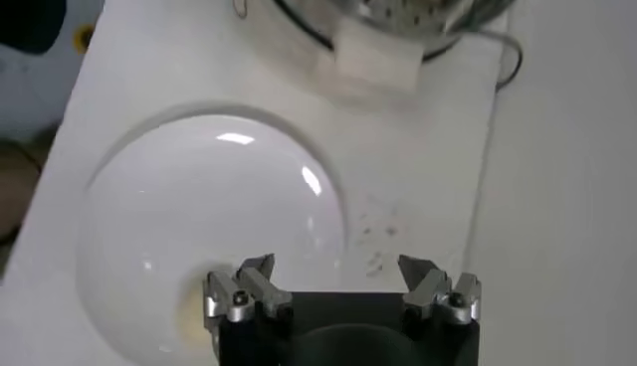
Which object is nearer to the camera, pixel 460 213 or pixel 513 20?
pixel 460 213

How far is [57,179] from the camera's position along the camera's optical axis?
36.7cm

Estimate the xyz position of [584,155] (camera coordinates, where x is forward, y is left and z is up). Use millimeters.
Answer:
(420, -341, 37)

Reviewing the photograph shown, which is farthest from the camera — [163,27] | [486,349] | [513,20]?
[513,20]

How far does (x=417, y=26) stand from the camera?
26.8 centimetres

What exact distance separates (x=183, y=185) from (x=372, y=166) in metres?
0.267

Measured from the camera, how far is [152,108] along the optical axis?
40.2cm

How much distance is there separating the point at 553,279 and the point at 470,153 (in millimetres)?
230

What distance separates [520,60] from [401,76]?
40.4cm

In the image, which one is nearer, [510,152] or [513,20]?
[510,152]

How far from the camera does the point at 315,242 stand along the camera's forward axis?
1.494 ft

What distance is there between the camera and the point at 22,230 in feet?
1.163

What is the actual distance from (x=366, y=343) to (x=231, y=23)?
44.0 centimetres

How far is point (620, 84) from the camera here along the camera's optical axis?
0.405m

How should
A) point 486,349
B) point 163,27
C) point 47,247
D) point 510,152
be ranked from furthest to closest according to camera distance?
point 510,152
point 486,349
point 163,27
point 47,247

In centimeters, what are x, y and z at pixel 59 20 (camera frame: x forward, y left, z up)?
(80.4, 65.4, 40.8)

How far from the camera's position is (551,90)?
490mm

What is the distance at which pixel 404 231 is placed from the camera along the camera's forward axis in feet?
1.674

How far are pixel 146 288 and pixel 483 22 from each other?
0.459 metres

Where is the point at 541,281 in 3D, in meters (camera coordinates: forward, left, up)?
(0.429, -0.292, -0.129)

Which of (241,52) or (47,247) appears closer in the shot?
(47,247)

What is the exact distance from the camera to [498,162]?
0.549 m

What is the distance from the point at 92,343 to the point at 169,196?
187 mm
